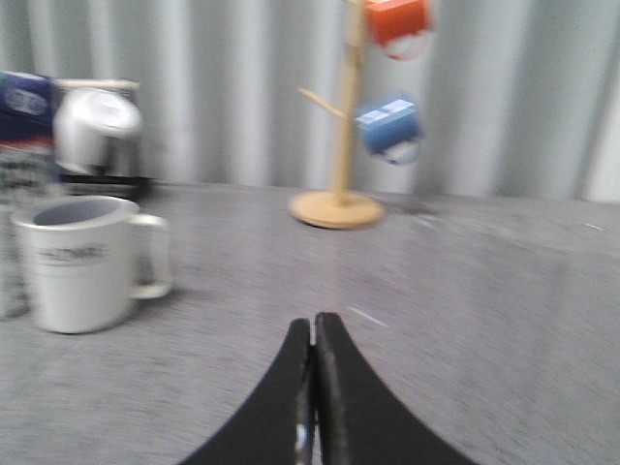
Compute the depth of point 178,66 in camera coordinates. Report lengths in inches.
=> 31.2 in
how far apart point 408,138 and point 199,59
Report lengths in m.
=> 0.388 m
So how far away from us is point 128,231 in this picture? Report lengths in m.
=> 0.402 m
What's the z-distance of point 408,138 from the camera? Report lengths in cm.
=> 60.5 cm
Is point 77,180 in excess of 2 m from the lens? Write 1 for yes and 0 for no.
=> 0
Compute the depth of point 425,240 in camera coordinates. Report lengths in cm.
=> 59.4 cm
